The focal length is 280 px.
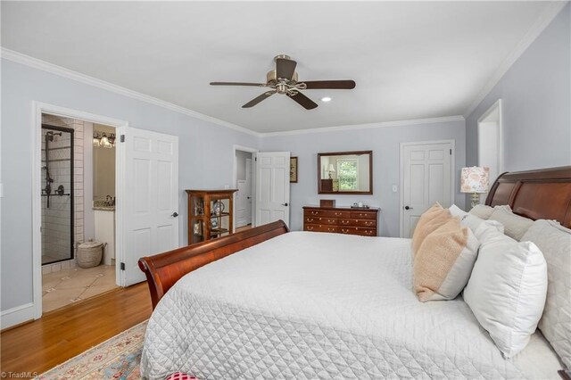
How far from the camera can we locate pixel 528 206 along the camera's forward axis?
179 cm

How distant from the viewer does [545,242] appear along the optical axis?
3.76ft

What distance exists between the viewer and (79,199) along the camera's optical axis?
429 cm

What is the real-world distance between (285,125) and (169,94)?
7.45 feet

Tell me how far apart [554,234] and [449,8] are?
1.51 meters

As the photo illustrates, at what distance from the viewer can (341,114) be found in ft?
14.6

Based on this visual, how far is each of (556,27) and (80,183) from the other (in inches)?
222

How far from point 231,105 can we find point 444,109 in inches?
125

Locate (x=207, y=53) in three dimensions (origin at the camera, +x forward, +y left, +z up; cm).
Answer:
(240, 68, 119)

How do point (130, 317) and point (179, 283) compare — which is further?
point (130, 317)

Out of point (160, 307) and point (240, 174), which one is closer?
point (160, 307)

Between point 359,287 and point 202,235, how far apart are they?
3310 mm

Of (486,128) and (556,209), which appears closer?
(556,209)

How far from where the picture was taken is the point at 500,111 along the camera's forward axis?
2727 mm

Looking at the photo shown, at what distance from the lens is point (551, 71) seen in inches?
71.7

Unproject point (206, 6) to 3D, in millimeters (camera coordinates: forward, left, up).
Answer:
(1792, 514, 1193)

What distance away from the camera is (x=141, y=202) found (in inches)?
138

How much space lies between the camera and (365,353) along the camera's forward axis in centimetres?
115

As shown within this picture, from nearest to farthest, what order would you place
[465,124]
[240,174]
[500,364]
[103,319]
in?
[500,364]
[103,319]
[465,124]
[240,174]

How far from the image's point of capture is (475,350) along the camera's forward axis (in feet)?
3.32

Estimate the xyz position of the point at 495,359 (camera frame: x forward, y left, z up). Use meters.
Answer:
(0.98, -0.75, -0.60)

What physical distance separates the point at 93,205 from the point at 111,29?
3.34 metres

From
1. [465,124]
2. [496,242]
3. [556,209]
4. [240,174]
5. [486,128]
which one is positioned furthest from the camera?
[240,174]
